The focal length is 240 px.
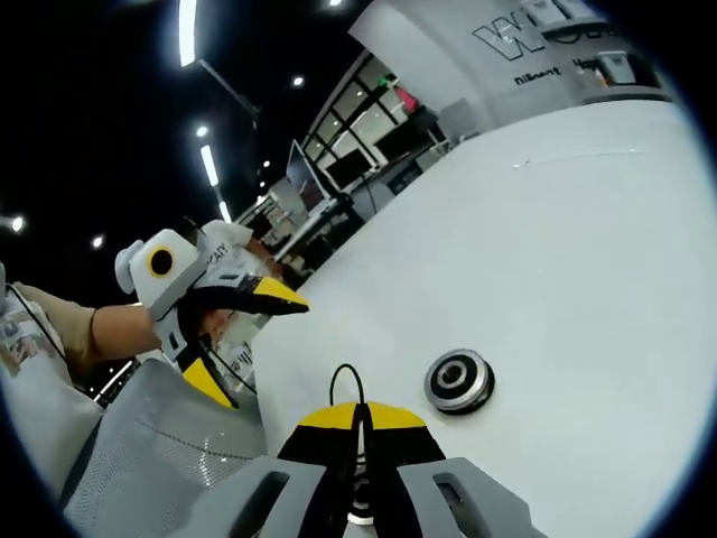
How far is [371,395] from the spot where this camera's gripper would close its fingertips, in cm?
7.2

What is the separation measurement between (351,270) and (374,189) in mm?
1600

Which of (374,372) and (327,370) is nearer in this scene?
(374,372)

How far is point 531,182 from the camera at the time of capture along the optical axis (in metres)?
0.270

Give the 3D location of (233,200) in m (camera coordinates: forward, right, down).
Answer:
(3.720, -2.361, -1.527)

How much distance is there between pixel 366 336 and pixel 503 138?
0.745 metres

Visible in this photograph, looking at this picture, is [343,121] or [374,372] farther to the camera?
[343,121]

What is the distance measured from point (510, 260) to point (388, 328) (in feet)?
0.477

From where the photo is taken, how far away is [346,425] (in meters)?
0.077

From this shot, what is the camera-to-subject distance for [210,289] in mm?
184

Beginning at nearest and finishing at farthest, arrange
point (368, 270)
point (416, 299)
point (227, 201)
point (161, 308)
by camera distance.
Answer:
point (161, 308) < point (416, 299) < point (368, 270) < point (227, 201)

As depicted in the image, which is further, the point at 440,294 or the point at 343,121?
the point at 343,121

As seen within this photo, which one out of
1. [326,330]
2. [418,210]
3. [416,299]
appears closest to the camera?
[416,299]

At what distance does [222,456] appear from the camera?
0.753 feet

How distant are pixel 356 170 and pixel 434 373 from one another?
2.508 meters

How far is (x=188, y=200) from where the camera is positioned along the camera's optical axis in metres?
2.681

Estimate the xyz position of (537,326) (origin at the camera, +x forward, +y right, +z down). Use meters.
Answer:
(0.132, 0.124, 0.031)

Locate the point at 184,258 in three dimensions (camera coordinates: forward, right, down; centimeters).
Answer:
(17.1, -16.1, -2.2)

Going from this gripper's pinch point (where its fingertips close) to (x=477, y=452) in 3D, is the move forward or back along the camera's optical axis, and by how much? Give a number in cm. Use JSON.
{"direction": "back", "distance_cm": 2.8}

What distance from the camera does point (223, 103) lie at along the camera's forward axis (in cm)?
164.1

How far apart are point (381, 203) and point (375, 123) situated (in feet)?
6.453

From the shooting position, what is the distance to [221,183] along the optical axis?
296.0cm

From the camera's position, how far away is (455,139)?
185.6 centimetres

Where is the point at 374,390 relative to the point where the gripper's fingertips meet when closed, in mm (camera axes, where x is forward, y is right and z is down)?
(65, 7, 32)

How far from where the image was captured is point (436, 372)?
0.468 feet

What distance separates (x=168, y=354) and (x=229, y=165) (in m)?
3.687

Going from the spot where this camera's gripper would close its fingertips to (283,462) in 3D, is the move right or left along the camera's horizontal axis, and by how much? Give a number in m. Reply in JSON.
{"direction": "left", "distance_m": 0.025}
